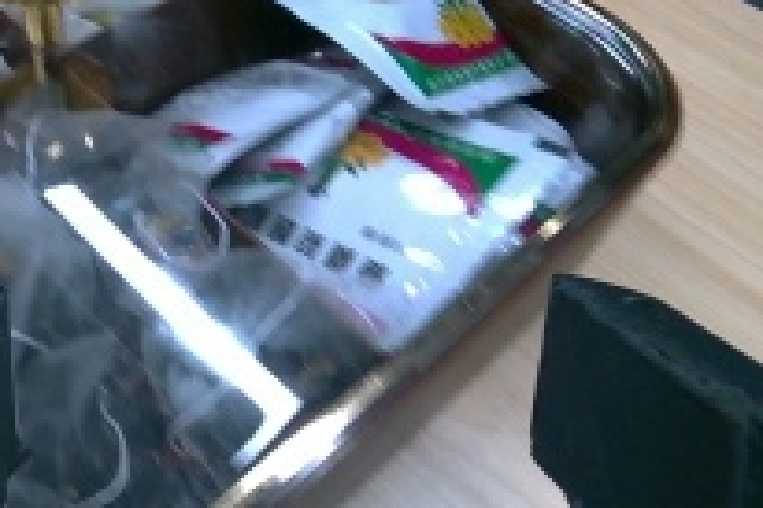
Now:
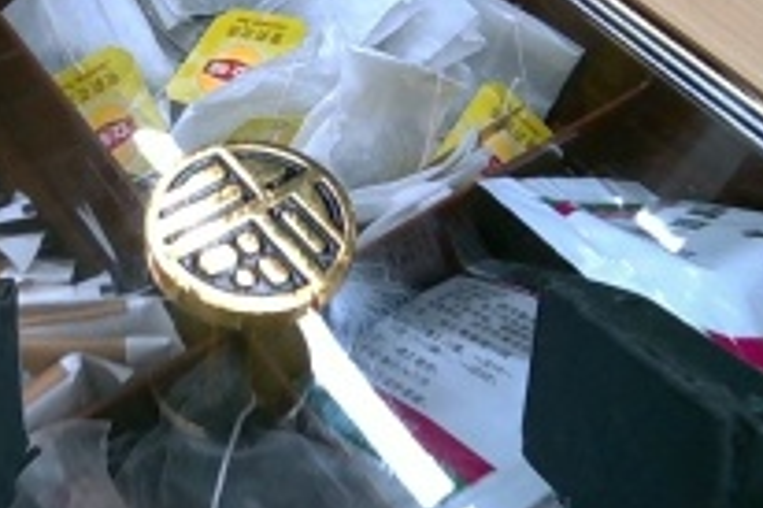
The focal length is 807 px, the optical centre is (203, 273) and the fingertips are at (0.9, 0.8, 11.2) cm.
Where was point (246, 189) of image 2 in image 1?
out of view
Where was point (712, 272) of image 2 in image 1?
[382, 6]
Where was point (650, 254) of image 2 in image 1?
out of view
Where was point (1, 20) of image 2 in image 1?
out of view
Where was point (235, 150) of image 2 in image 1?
out of view
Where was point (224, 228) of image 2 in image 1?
out of view
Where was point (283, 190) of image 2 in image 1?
out of view
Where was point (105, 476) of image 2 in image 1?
out of view
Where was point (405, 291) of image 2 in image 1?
[187, 61]
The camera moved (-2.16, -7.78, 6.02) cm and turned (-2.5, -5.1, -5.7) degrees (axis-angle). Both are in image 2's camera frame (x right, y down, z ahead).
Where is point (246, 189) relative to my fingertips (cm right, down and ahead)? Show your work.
In image 1: out of view, so can't triangulate
Estimated depth ≈ 12.6 cm
Right of the camera = (x - centre x) × depth / focal length = (246 - 203) × 12.6 / 807 = 0.7 cm
Down from the camera = (y - centre y) × depth / focal length = (189 - 273) × 12.6 / 807 = -1.3 cm
From the fingertips = (right, down, depth) - fingertips = (0.7, -1.3, 12.6) - (0.9, 0.8, 11.2) = (-0.2, -2.1, 1.4) cm
Between the fingers? no
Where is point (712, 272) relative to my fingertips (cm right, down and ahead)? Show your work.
In image 1: (382, 6)
Lens distortion: small
With the camera's turn undone = (382, 6) rotated by (2.5, 5.1, 5.7) degrees = (491, -17)
Parallax in y = -17 - 272 = -289 px
Pixels from centre = -17 - 273 = -290 px
Depth = (focal length × move down - pixels from centre × move ahead) / parallax = (807 × (-7.78) - (-290) × 6.02) / (-289) = (-6278.46 - (-1745.8)) / (-289) = -4532.66 / (-289) = 15.7 cm
Right of the camera = (x - centre x) × depth / focal length = (712 - 203) × 15.7 / 807 = 9.9 cm
Down from the camera = (y - centre y) × depth / focal length = (272 - 273) × 15.7 / 807 = 0.0 cm
From the fingertips = (right, down, depth) - fingertips = (9.9, 0.0, 15.7) - (0.9, 0.8, 11.2) = (9.0, -0.8, 4.5) cm
Between the fingers? no
